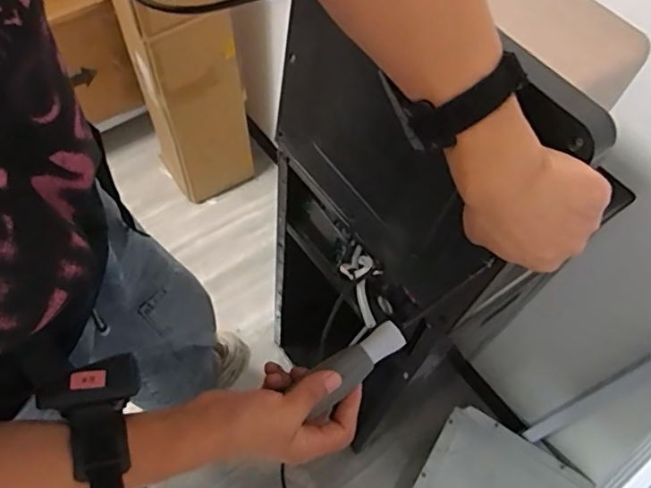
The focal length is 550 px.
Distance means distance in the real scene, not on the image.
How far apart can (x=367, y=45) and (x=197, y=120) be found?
100.0 centimetres

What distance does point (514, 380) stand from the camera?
1.111 metres

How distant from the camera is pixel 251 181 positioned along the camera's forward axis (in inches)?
61.10

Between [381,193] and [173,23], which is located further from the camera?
[173,23]

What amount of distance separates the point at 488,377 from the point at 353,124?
31.82 inches

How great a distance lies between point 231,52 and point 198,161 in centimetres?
29.1

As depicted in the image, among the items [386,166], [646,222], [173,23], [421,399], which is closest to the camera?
[386,166]

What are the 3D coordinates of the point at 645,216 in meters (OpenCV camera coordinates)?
(0.406, -0.035, 0.734)

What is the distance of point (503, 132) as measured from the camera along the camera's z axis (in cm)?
34.0

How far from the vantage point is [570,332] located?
934 mm

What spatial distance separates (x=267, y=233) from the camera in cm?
148.6

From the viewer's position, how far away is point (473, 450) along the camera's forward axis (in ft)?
3.662

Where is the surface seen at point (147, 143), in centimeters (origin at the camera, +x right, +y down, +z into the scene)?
(-51.4, -29.0, 155.0)

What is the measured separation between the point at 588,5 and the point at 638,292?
1.596ft

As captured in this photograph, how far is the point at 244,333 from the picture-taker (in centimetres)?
133.3

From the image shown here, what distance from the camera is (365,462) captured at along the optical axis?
1.270m

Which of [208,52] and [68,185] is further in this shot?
[208,52]

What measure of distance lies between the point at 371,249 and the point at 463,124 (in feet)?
1.043

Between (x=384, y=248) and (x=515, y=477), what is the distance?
0.708m

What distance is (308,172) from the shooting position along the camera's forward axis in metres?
0.686

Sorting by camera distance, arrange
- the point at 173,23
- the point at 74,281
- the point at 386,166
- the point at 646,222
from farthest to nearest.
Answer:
1. the point at 173,23
2. the point at 646,222
3. the point at 386,166
4. the point at 74,281

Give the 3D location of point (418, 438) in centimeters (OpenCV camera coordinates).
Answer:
(21.1, 44.2, 127.1)
